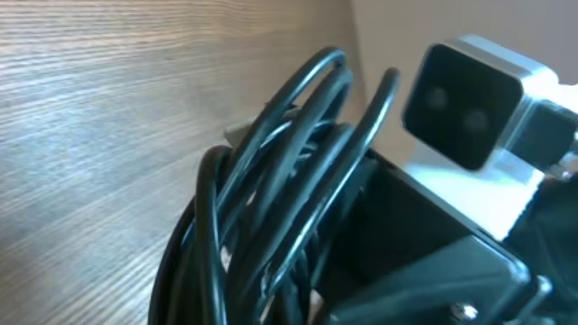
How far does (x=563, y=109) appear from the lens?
0.523ft

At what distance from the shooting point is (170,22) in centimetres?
34.7

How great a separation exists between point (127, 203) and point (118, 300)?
0.060 metres

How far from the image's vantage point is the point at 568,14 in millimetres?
790

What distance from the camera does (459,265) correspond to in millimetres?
128

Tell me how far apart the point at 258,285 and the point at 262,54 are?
17.04 inches

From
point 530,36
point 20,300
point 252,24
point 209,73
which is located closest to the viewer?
point 20,300

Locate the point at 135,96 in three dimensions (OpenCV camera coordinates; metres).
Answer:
(-0.104, -0.045, 0.303)

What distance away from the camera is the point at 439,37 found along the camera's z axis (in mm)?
853

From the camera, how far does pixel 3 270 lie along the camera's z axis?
20.3 cm

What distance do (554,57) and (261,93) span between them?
0.573 meters

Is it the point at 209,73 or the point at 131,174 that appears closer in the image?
the point at 131,174

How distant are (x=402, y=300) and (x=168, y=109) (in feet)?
0.829

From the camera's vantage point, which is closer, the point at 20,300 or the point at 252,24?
the point at 20,300

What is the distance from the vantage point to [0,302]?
200 mm

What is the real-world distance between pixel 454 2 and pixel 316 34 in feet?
0.989

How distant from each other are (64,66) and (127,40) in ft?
0.199

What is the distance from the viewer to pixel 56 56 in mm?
244

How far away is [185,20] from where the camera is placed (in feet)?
1.199

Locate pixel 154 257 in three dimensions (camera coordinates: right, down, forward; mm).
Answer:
(-92, 65, 306)

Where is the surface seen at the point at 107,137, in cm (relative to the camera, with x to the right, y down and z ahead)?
(-11.3, -1.6, 27.5)

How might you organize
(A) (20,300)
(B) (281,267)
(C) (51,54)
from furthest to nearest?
(C) (51,54) > (A) (20,300) > (B) (281,267)

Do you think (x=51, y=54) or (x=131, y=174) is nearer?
(x=51, y=54)
